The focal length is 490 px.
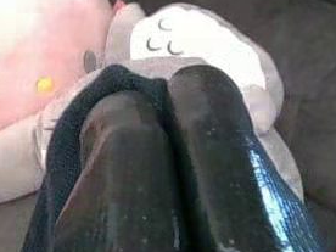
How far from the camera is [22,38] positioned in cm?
75.1

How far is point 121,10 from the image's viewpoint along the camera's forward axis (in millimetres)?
857

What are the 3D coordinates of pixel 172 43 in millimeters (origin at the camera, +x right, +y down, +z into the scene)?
(5, -127, 768)

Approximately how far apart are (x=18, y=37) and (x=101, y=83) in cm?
69.7

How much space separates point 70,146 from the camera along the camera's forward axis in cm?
9.8

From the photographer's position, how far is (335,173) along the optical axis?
0.833 meters

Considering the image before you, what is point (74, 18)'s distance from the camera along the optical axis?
820 millimetres

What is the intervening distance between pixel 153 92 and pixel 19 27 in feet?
2.326

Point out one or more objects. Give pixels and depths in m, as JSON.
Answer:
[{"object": "cloth", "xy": [53, 174], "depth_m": 0.098}]

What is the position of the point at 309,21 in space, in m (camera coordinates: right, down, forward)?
(0.239, -0.177, 0.862)

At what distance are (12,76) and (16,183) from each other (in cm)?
16.2

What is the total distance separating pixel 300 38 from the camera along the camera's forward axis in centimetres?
86.3

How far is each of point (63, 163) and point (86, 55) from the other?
745 mm

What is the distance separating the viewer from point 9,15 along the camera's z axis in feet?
2.458

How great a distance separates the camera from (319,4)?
0.863m
